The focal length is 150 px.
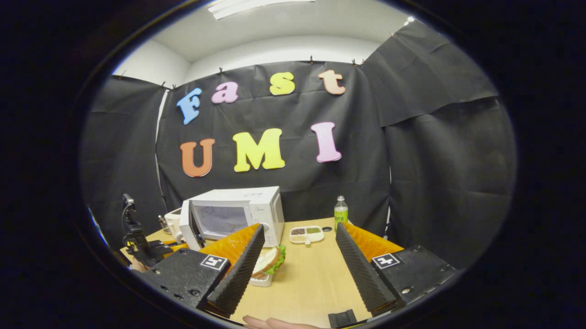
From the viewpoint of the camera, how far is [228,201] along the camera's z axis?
0.550 m

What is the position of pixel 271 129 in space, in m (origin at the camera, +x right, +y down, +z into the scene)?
(-0.148, -0.289, 0.938)

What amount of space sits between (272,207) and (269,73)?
3.613ft

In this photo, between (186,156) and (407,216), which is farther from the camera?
(186,156)

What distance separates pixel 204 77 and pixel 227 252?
1.413 meters

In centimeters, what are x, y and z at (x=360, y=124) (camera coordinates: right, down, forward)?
(44.9, -33.2, 87.6)

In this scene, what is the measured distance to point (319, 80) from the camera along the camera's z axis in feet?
2.962

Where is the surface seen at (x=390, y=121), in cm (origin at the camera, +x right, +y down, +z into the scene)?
(60.7, -32.9, 73.1)

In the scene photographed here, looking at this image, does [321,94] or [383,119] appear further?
[321,94]

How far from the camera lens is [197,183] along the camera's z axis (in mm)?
885

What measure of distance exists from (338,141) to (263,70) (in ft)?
2.938

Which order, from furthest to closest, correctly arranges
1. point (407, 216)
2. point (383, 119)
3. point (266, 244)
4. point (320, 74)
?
point (320, 74)
point (383, 119)
point (407, 216)
point (266, 244)

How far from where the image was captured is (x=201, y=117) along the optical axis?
34.40 inches

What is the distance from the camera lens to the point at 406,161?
0.660 meters

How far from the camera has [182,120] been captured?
84.3 centimetres

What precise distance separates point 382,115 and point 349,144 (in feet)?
1.116

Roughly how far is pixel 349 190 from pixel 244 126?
2.795 ft

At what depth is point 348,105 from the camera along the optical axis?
865mm

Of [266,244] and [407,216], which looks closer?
[266,244]

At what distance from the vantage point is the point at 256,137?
3.074 ft

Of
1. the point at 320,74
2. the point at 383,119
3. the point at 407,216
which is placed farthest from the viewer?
the point at 320,74

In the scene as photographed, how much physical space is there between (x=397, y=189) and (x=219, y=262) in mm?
984

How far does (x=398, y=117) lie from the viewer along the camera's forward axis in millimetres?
650
